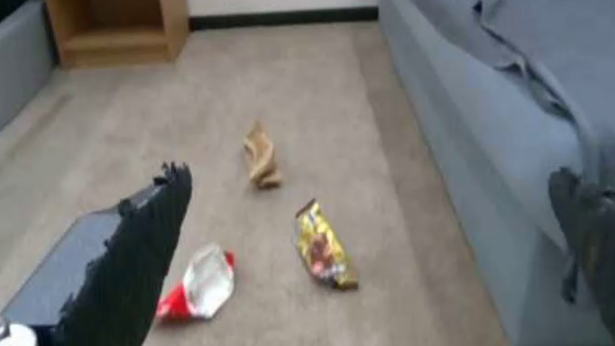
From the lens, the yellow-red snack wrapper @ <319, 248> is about 82.9 centimeters away.
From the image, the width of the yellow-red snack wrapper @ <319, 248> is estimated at 7.2 centimeters.
